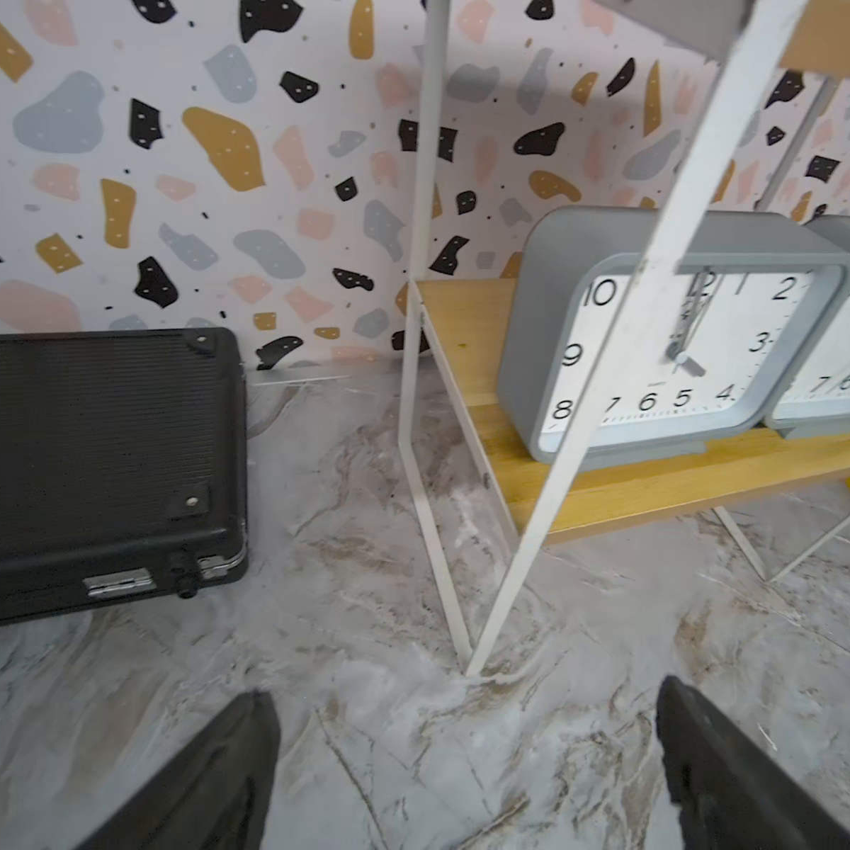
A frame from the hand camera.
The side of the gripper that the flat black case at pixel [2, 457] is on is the left.
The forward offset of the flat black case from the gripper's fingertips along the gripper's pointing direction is 20.0 cm.
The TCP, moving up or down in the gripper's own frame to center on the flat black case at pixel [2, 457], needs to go 5.4 cm down.
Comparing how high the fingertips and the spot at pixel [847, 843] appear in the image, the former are higher.
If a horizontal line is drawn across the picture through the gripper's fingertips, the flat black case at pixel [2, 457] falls above it.
